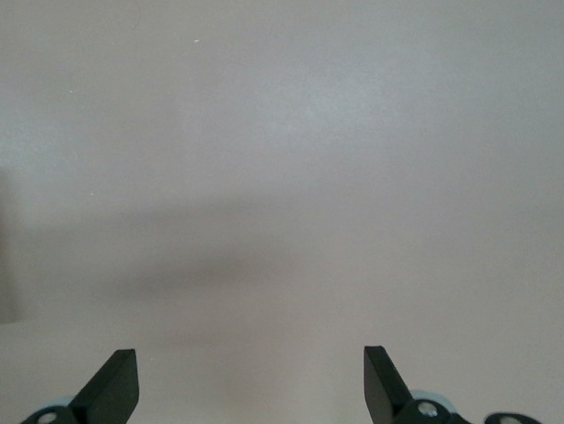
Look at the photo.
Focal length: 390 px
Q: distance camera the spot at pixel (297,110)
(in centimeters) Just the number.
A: 58.4
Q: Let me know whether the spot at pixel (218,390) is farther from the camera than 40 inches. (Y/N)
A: N.
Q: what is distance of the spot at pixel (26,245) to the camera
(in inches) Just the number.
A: 24.0
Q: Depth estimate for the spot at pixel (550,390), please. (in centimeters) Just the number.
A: 66.8
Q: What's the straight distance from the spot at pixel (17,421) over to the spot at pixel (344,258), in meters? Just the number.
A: 0.633
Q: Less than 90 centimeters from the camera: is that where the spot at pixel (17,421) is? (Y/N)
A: Y.
